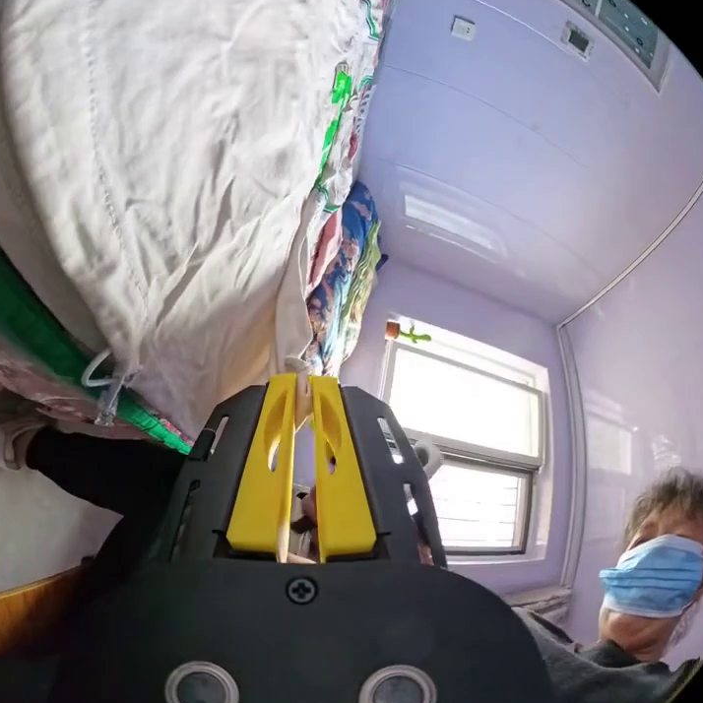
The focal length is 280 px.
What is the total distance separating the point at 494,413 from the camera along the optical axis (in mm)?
2121

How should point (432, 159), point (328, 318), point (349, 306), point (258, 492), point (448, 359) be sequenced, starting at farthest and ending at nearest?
point (448, 359)
point (432, 159)
point (349, 306)
point (328, 318)
point (258, 492)

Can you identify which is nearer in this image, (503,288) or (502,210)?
(502,210)

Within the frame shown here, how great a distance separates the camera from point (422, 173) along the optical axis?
5.636 feet

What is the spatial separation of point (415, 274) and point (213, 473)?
8.414ft

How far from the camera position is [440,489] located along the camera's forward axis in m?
1.86

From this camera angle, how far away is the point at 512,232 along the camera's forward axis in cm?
195.5

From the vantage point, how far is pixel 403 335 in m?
2.20

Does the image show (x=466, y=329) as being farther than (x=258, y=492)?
Yes

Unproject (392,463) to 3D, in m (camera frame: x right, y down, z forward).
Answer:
(0.013, 0.034, 0.080)

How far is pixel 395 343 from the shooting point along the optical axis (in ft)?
6.99

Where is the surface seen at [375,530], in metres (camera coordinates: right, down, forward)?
(0.007, 0.045, 0.061)

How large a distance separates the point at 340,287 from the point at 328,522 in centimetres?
111.9

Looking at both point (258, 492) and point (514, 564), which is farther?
point (514, 564)

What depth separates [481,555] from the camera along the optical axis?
1633mm

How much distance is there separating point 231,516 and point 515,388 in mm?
2709

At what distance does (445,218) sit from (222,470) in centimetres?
234.8

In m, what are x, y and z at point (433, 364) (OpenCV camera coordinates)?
(0.659, 0.097, 2.179)

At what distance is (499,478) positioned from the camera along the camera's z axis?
2004 mm

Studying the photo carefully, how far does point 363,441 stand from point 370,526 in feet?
0.10

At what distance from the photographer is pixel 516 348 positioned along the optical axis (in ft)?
7.79

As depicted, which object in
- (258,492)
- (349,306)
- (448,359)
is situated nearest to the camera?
(258,492)

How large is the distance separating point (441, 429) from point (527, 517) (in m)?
1.14
